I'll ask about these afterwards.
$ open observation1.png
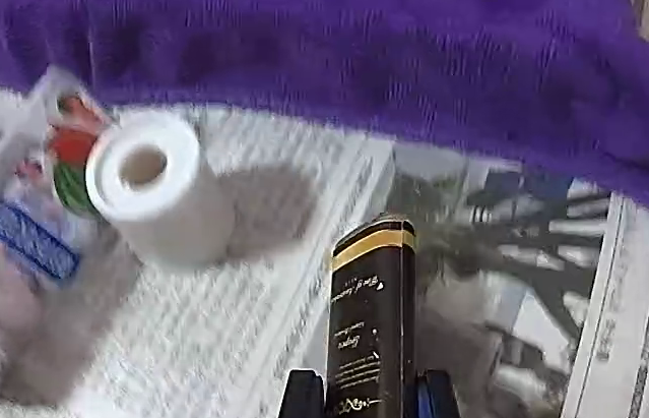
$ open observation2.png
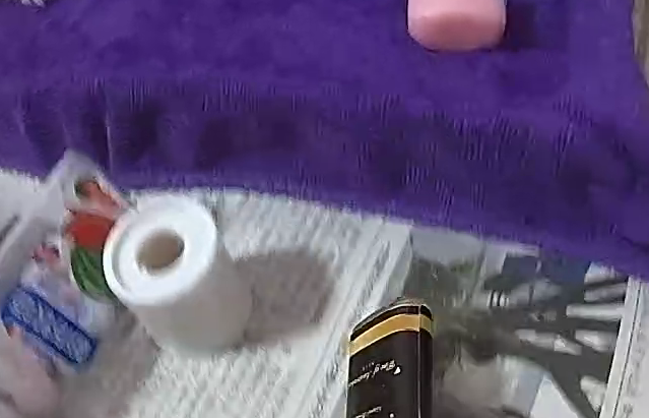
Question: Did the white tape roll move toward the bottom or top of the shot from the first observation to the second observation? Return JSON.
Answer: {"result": "bottom"}

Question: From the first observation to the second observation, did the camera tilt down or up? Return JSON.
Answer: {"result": "up"}

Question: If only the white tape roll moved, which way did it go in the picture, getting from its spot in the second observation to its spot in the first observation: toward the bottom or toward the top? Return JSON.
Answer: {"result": "toward the top"}

